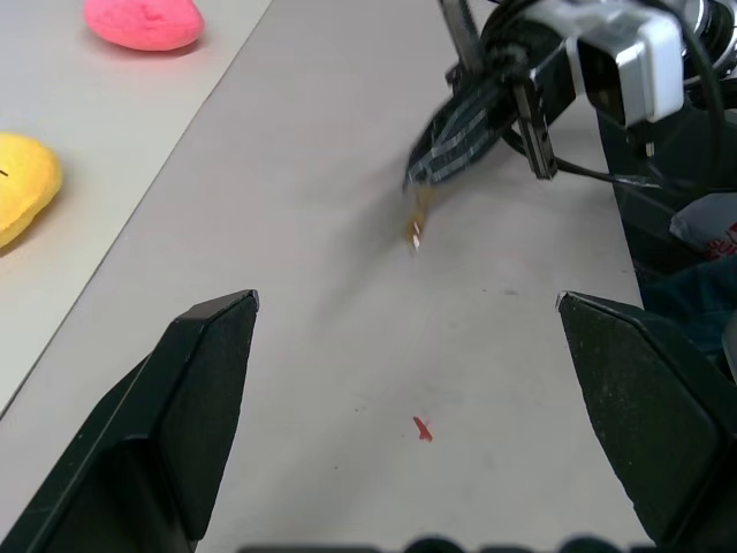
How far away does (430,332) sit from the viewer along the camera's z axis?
0.276 metres

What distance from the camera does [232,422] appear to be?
0.085m

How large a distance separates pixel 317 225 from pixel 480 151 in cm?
12.1

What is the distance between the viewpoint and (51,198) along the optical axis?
0.886 feet

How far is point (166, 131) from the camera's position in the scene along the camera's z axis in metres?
0.324

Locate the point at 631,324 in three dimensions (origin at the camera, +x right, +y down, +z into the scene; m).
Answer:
(0.045, 0.008, 0.077)

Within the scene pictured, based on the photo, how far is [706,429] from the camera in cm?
6.0

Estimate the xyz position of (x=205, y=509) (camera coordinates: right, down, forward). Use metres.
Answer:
(-0.026, 0.037, 0.073)

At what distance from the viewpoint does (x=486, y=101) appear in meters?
0.232

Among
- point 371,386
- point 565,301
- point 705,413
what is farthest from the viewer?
point 371,386

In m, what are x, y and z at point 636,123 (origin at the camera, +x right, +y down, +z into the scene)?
(0.127, -0.074, 0.214)

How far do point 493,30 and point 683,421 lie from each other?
0.247m

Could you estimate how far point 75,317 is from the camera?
23.4 centimetres

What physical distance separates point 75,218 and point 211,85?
16.4cm

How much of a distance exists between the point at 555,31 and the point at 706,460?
225 millimetres

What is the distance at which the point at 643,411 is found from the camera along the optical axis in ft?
0.240

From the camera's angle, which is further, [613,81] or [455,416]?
[455,416]

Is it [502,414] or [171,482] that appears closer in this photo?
[171,482]

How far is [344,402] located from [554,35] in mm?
212

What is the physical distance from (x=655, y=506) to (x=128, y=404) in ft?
0.263

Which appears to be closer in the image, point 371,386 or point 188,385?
point 188,385

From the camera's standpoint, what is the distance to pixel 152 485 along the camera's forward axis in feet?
0.203

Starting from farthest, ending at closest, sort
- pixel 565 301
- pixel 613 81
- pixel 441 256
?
pixel 441 256 → pixel 613 81 → pixel 565 301
